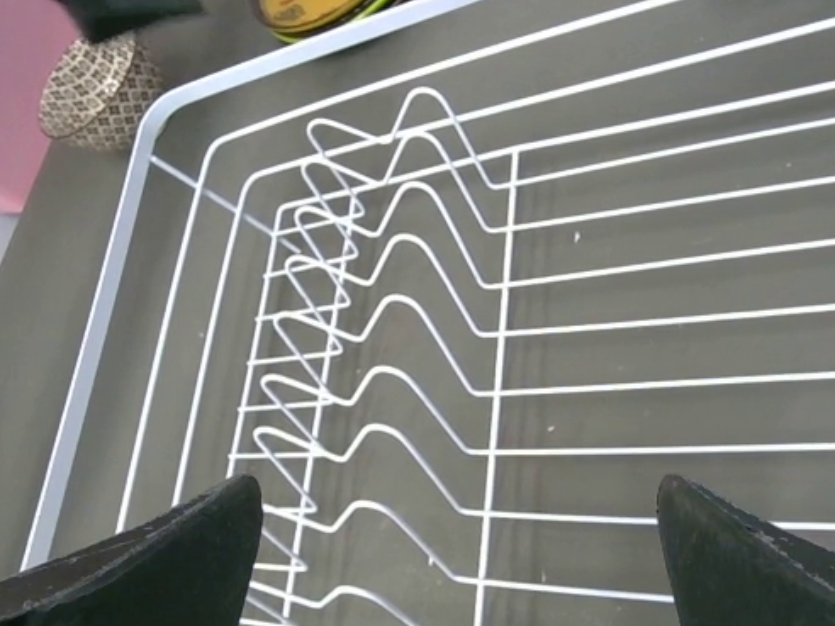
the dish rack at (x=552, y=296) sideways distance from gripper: right 1.8 in
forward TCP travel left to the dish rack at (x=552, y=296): 7.3 in
